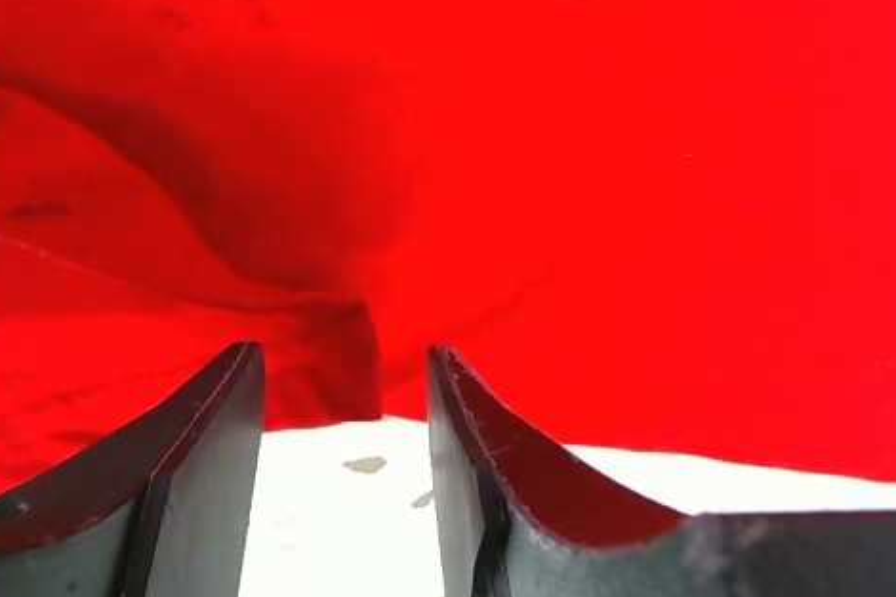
The red cloth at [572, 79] sideways from the fingers: how far, in millimetres?
=> right by 50 mm
if the hand moves 30 mm straight ahead, does it still fall short of the red cloth
=> yes
